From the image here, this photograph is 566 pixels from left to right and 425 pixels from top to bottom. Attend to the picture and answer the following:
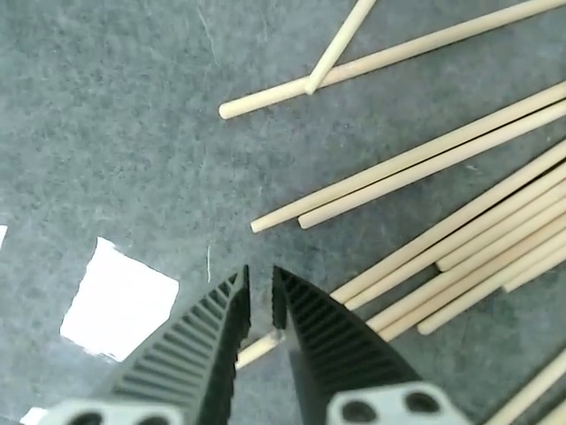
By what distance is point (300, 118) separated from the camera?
15.0 centimetres

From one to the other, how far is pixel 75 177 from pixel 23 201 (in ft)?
0.073

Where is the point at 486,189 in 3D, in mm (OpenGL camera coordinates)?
(83, 7, -159)

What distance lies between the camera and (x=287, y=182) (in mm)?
156

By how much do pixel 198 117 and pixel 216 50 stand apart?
24 mm

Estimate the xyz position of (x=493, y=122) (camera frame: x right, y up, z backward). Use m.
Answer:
(0.082, 0.032, -0.151)

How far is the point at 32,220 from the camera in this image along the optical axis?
155 millimetres

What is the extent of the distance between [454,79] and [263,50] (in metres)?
0.071

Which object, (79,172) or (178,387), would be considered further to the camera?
(79,172)

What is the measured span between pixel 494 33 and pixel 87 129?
0.500 feet

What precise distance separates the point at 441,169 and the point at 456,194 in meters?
0.012

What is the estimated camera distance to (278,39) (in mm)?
144

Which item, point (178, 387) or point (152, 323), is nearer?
point (178, 387)

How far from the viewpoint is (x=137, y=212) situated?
0.156 metres

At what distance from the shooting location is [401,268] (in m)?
0.159

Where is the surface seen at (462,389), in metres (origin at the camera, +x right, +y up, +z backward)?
(0.081, -0.078, -0.175)

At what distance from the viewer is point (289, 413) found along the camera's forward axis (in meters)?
0.176

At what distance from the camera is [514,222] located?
0.159 meters

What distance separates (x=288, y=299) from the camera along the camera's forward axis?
11.5 cm

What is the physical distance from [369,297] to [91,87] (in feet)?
0.431
